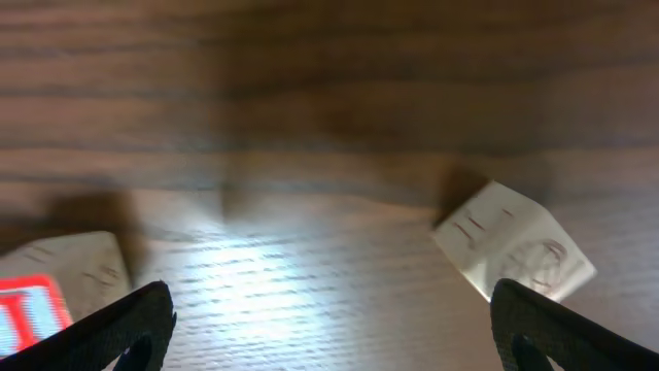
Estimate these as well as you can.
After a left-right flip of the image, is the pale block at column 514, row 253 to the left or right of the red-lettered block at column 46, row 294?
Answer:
left
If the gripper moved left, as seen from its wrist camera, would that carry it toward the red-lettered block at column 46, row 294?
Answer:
yes
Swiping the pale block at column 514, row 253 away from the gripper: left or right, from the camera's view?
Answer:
right
